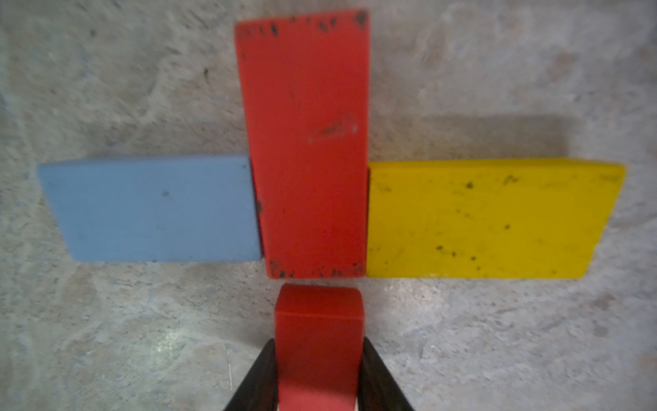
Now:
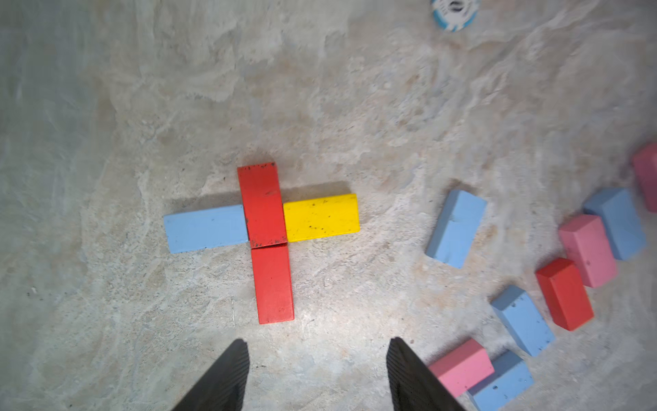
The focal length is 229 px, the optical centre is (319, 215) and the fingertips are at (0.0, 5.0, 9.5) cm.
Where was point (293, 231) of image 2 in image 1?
[386, 253]
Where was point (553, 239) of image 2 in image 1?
out of view
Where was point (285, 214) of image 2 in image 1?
[373, 202]
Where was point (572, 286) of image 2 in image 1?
out of view
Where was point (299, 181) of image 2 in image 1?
[422, 101]
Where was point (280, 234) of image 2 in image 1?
[348, 257]
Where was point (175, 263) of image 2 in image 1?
[110, 268]
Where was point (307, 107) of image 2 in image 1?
out of view
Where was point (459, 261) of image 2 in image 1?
out of view
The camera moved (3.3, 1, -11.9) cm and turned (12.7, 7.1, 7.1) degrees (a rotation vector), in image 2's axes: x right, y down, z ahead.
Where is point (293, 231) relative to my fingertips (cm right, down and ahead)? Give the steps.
Match in image 1: (386, 253)
Lens distortion: small
Without the rotation = (386, 253) rotated by (-12.7, -7.1, -7.1) degrees = (367, 299)
Shift in x = 367 - 293 = 74 px
Pixels from centre = 367 - 319 = 48 px
Depth = (focal length · move right - pixels from centre · move ahead) / shift = (229 · 3.3 - 48 · (-11.9)) / 74 = (755.7 - (-571.2)) / 74 = 1326.9 / 74 = 17.9 cm
Right of the camera = (x - centre x) · depth / focal length = (293 - 319) · 17.9 / 229 = -2.0 cm
Down from the camera = (y - centre y) · depth / focal length = (231 - 215) · 17.9 / 229 = 1.3 cm
From the fingertips = (right, down, depth) - fingertips = (-2.0, 1.3, 17.9) - (0.0, 5.0, 9.5) = (-2.0, -3.7, 8.4) cm
Between the fingers? no
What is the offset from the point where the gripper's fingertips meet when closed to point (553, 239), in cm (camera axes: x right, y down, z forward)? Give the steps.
Match in image 1: out of view, so can't triangulate
Depth ≈ 21.9 cm
Right of the camera ≈ 22.5 cm
Down from the camera ≈ 2.2 cm
From the fingertips = (right, down, depth) - fingertips = (22.5, 2.2, 21.9) - (0.0, 5.0, 9.5) = (22.5, -2.8, 12.4) cm
Between the fingers? no
